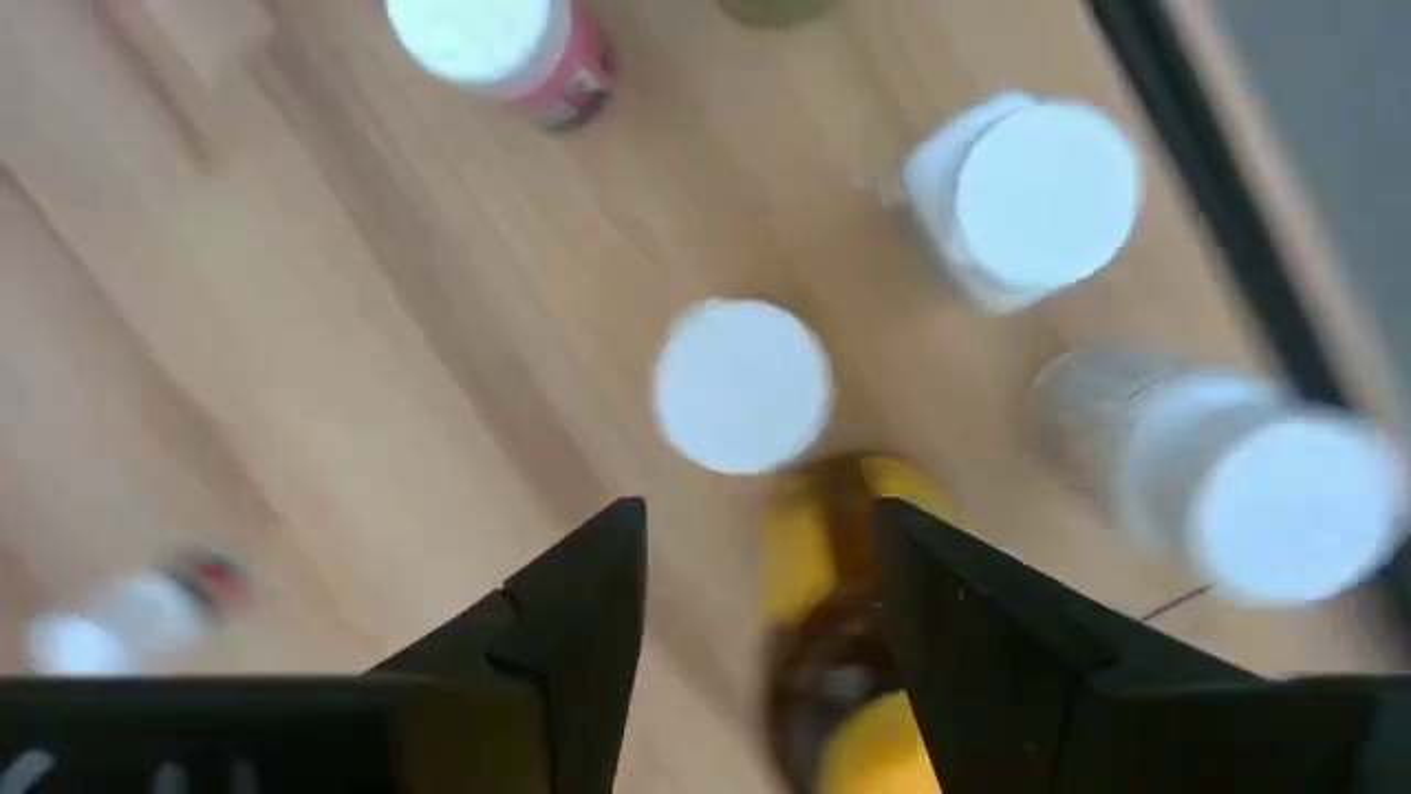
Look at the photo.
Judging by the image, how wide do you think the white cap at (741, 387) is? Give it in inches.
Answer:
~1.8 inches
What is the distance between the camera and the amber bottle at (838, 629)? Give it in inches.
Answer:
~6.0 inches
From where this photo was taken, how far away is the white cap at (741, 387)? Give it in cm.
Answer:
~18.1 centimeters
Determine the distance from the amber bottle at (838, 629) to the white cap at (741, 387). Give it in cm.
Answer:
~6.3 centimeters
